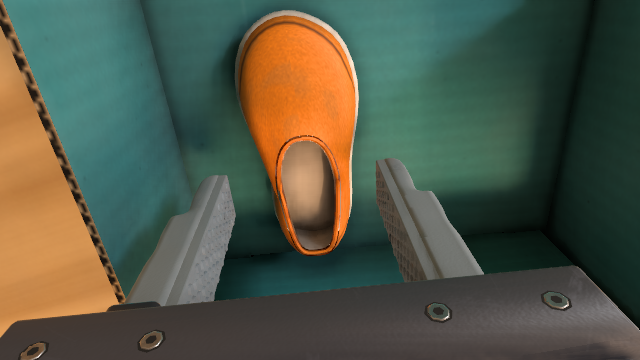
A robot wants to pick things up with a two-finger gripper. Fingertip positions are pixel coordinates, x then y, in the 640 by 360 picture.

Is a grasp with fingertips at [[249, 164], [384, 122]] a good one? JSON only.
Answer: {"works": true}

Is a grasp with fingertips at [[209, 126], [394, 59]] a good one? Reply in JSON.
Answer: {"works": false, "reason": "blocked"}

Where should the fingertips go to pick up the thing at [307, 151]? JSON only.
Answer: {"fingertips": [[239, 153], [387, 112]]}

